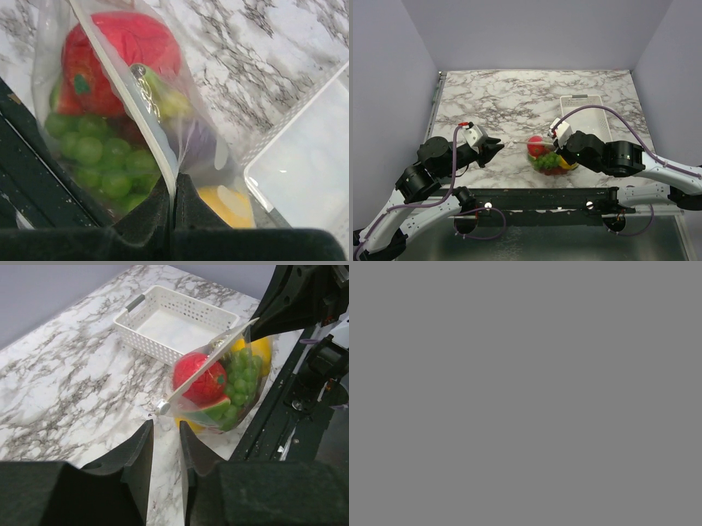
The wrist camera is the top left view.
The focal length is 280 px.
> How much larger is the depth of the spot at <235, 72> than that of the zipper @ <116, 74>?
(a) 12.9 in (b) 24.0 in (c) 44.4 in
a
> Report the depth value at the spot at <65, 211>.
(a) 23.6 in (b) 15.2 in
b
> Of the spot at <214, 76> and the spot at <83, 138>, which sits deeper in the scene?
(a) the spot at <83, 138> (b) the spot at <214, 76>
b
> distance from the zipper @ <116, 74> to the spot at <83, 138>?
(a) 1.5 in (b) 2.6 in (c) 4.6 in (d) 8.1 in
b
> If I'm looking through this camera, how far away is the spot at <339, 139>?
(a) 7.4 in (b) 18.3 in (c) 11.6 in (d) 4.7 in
b
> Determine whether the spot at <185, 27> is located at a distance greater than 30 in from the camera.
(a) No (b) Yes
a
